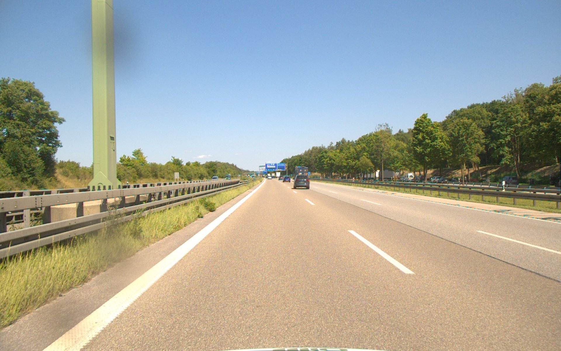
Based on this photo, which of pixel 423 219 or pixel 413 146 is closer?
pixel 423 219

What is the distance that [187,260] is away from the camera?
326 inches

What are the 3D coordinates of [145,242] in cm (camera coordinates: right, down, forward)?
(-296, 141, 1003)

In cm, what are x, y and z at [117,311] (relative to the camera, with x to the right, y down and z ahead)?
(-186, 146, 522)

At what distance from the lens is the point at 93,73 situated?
12.8m

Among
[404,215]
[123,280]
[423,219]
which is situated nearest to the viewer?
[123,280]

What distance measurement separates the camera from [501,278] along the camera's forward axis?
7.00m

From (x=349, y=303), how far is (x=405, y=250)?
168 inches

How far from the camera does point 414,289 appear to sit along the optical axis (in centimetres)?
635

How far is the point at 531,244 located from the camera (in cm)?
1039

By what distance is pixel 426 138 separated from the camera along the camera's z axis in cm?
7031

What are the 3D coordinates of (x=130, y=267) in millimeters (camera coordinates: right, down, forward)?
(-2523, 1466, 7686)

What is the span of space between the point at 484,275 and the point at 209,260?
4453 mm

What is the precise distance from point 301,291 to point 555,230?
10275 mm

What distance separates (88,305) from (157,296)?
0.78 meters

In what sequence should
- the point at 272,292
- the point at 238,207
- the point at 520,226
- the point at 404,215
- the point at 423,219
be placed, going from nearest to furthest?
the point at 272,292, the point at 520,226, the point at 423,219, the point at 404,215, the point at 238,207

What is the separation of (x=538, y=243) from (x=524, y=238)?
82cm

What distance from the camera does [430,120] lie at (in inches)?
2814

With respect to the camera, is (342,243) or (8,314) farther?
(342,243)

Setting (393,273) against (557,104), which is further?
(557,104)

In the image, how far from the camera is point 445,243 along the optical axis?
413 inches

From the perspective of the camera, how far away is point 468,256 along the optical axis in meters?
8.83

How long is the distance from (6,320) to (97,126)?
8.92 metres
